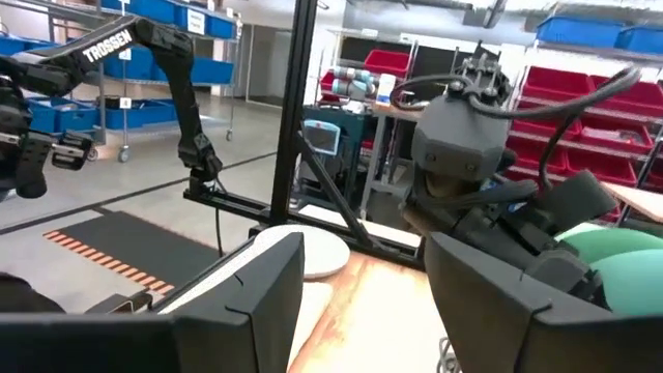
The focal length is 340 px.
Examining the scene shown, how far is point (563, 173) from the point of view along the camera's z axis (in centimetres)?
311.8

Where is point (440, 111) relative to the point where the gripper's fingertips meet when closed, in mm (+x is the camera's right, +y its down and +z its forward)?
(66, -74, 129)

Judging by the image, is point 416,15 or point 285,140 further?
point 416,15

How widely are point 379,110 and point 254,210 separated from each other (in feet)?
6.305

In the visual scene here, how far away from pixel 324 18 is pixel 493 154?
528.3 cm

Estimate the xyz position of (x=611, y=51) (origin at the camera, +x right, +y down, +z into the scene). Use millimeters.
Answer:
(2431, -1203, 2898)

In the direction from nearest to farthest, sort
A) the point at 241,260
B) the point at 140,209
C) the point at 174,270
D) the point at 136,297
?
the point at 136,297 → the point at 241,260 → the point at 174,270 → the point at 140,209

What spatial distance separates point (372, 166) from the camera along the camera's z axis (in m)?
2.784

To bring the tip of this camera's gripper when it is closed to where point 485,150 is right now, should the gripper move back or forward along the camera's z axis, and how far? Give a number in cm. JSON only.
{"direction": "forward", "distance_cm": 10.4}

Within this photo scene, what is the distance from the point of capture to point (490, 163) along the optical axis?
22.0cm

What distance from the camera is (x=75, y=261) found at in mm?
1768

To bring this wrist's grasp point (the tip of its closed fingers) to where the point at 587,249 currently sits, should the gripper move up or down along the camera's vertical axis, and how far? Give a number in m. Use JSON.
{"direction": "down", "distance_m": 0.046}

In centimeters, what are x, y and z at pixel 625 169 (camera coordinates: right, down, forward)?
(266.5, -17.8, 302.8)

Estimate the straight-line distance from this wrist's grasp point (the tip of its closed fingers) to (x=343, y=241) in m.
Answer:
0.629

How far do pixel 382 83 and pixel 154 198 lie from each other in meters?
2.036

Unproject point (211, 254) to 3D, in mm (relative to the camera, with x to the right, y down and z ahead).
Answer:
(-741, 399, 2032)

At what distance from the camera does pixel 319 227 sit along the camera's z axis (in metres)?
0.823

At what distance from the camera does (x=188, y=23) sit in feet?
11.679

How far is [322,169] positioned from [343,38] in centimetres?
442.2

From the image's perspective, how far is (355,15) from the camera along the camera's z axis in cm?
476.8

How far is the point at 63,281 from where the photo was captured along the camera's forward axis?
1613 millimetres

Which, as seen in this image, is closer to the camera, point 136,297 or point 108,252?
point 136,297

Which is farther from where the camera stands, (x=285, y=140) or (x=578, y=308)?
(x=285, y=140)

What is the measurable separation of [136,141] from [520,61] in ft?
14.652

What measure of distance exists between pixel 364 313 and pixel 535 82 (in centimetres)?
342.0

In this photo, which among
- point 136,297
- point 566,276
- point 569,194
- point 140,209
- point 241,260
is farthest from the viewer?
point 140,209

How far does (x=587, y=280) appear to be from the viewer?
0.177m
